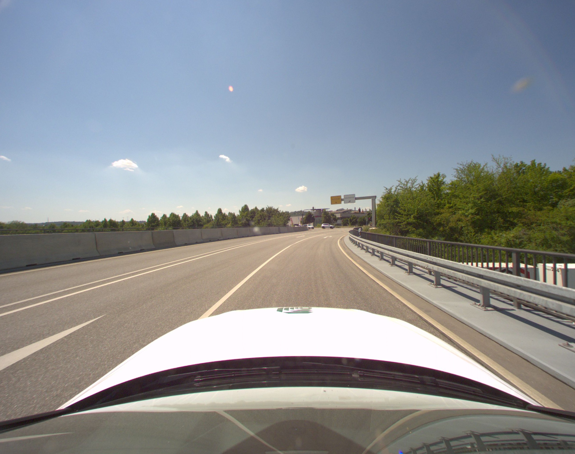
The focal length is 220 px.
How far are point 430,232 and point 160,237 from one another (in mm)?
36882

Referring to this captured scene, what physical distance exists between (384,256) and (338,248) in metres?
5.48

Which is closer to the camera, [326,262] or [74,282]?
[74,282]

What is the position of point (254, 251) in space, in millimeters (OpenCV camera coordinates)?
(-2259, 1567, 13155)

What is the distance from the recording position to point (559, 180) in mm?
27708

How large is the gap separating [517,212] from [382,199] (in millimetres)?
17954

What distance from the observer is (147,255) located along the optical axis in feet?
37.8

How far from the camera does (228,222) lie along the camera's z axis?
72.2 meters

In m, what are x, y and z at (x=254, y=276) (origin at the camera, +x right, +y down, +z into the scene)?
(-1.15, 1.54, 6.63)

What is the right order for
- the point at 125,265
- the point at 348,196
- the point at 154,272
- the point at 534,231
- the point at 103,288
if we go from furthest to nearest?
1. the point at 348,196
2. the point at 534,231
3. the point at 125,265
4. the point at 154,272
5. the point at 103,288

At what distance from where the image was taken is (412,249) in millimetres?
7178

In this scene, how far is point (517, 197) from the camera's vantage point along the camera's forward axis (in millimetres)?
29946

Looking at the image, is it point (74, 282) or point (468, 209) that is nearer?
point (74, 282)

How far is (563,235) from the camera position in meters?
24.1

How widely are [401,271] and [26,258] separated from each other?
13.0 m

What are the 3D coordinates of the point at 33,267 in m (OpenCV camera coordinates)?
(-9.38, 1.48, 7.82)

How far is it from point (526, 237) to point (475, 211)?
555 centimetres

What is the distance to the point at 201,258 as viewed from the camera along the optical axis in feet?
33.6

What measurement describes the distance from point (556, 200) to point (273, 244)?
37215 mm

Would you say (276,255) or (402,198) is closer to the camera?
(276,255)

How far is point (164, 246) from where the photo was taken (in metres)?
14.5

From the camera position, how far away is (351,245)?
1607 centimetres

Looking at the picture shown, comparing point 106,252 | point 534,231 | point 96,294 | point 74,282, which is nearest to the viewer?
point 96,294
